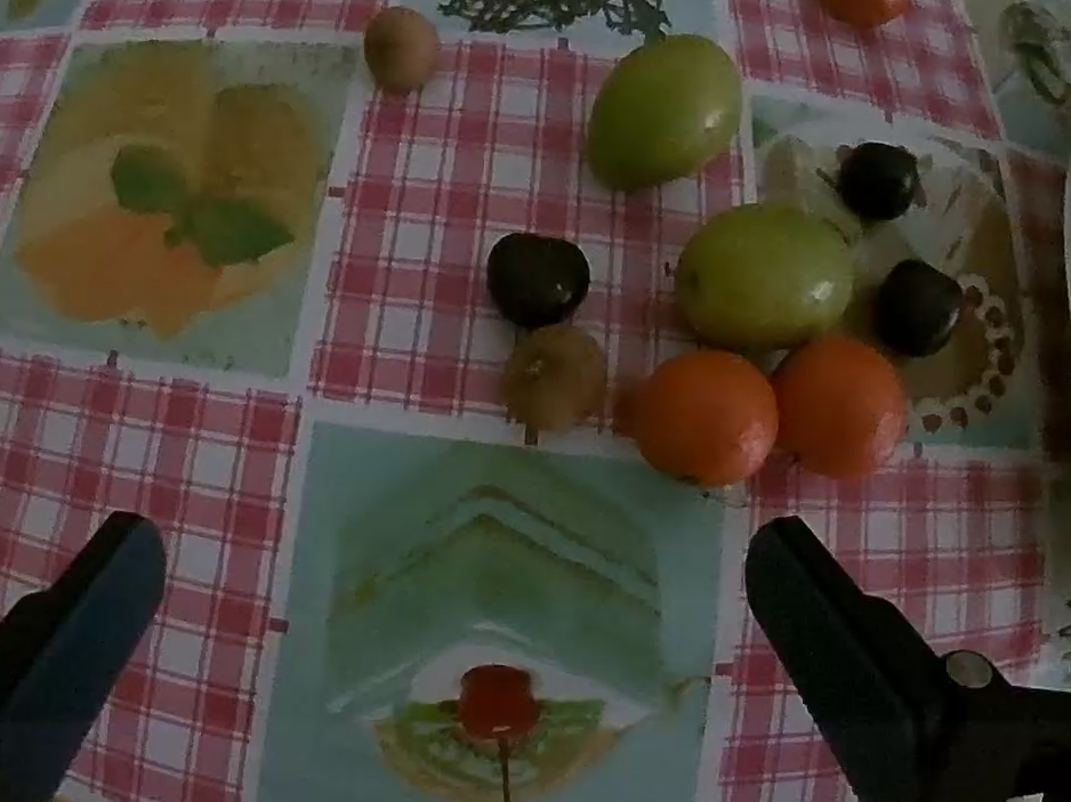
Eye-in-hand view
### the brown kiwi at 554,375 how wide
3 cm

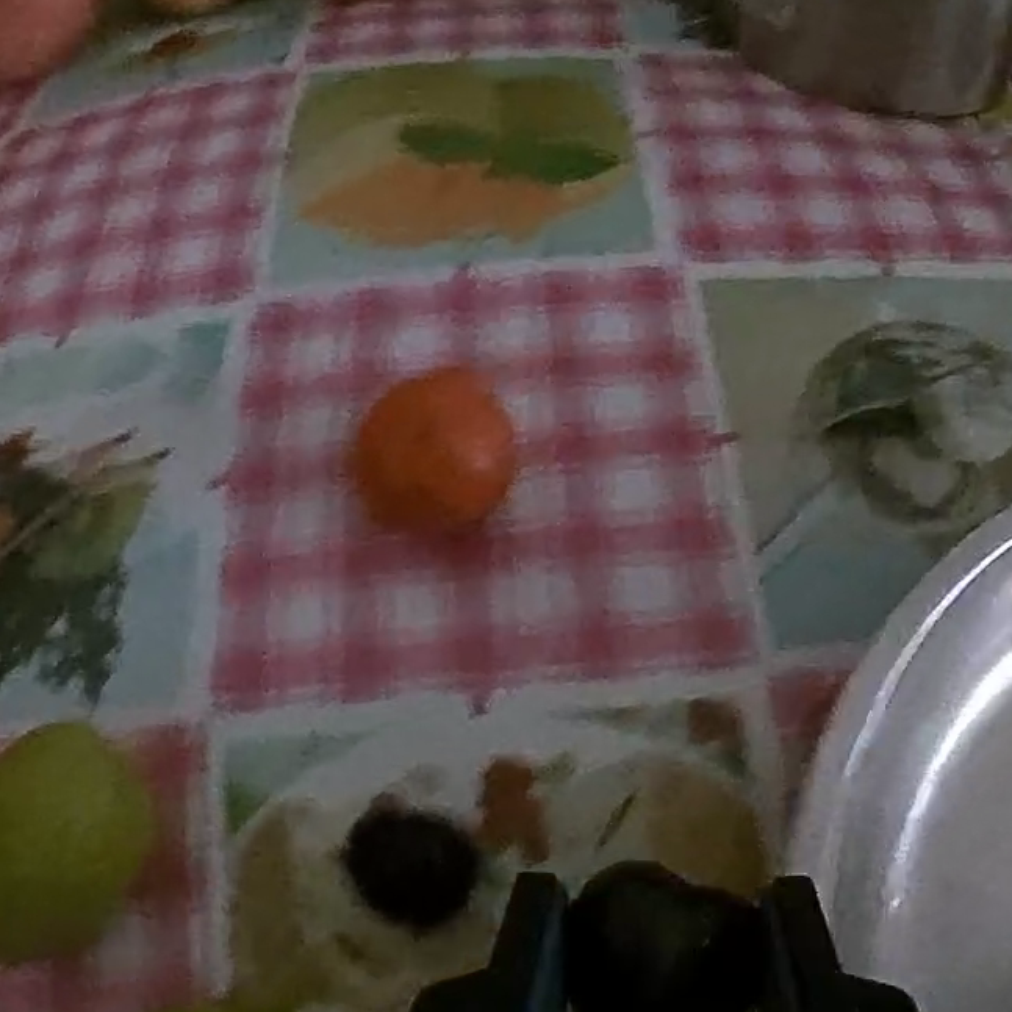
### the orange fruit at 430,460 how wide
4 cm

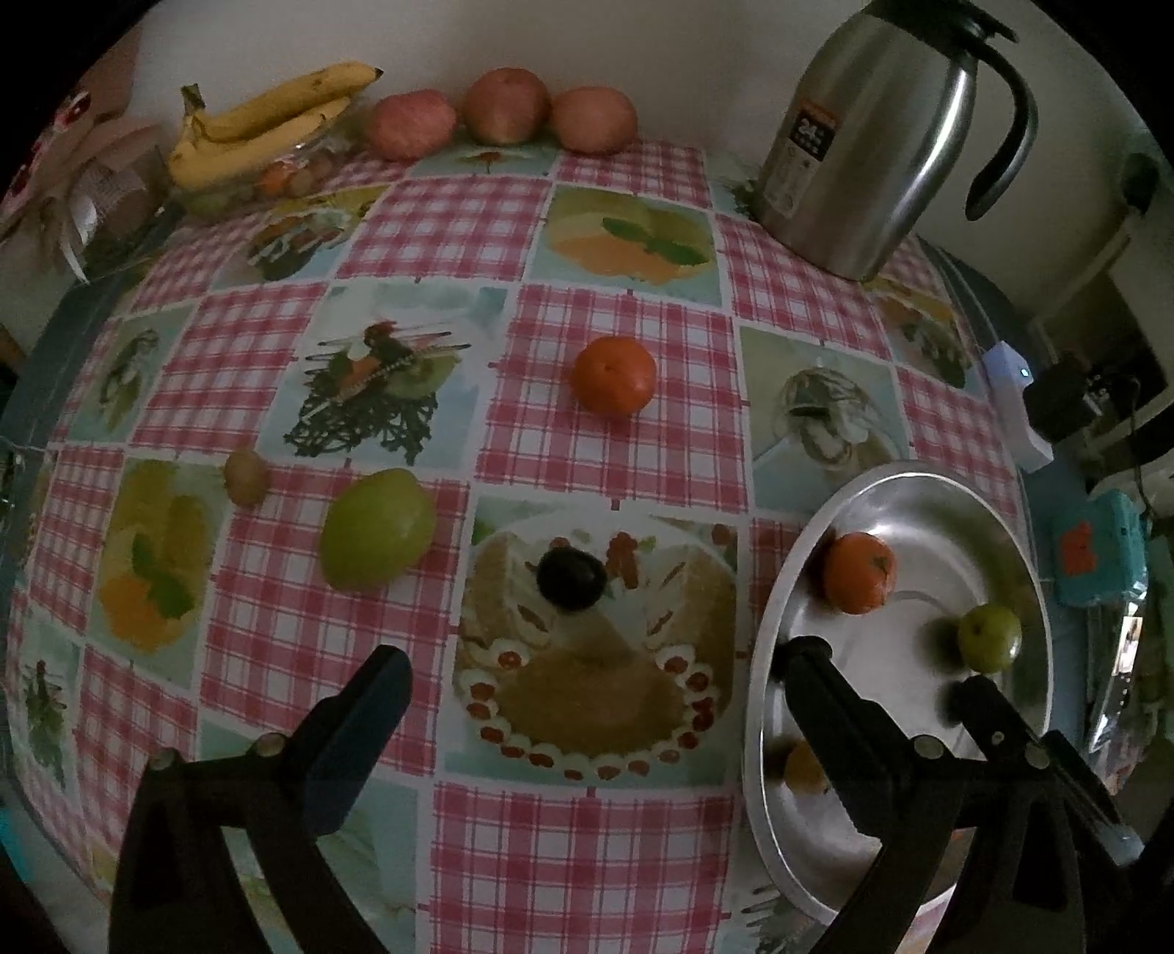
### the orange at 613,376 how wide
4 cm

